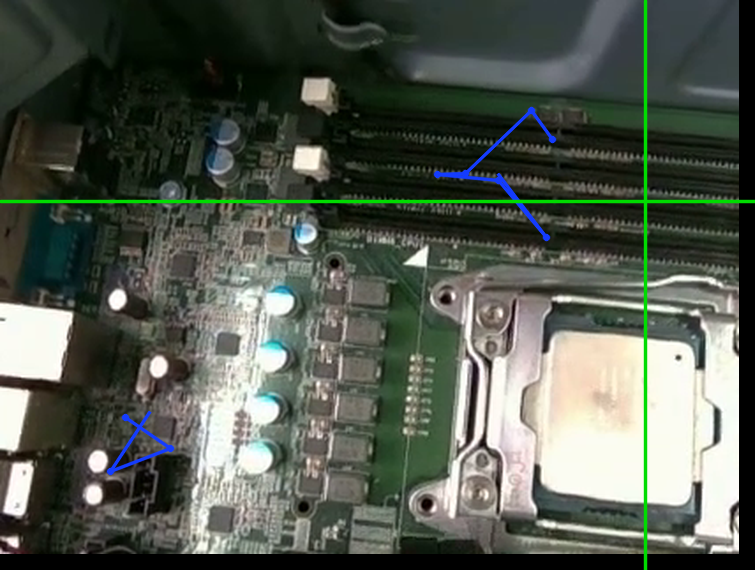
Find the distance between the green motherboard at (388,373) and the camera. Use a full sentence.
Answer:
In this image, the depth of the green motherboard at (388,373) is roughly 7.5 inches.
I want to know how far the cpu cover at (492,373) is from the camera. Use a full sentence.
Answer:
The estimated depth of the cpu cover at (492,373) from the camera is 7.2 inches.
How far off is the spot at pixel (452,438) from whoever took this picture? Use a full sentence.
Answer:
The spot at pixel (452,438) sits 7.3 inches from the camera.
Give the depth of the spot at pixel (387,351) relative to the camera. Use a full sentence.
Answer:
The photo places the spot at pixel (387,351) at a depth of 7.5 inches.
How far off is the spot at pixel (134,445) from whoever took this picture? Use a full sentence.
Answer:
The photo places the spot at pixel (134,445) at a depth of 7.5 inches.
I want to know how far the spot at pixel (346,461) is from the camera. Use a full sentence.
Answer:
The z-distance from the camera to the spot at pixel (346,461) is 7.1 inches.
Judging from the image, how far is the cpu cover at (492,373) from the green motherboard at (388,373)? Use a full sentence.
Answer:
In the real scene, the cpu cover at (492,373) and the green motherboard at (388,373) are separated by 1.1 inches, point to point.
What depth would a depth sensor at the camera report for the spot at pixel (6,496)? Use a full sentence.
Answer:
The depth at the spot at pixel (6,496) is 6.9 inches.
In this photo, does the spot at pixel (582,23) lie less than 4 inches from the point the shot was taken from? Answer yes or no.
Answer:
No.
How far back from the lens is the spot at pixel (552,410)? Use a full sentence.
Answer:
Seen from the camera, the spot at pixel (552,410) lies at a depth of 7.1 inches.
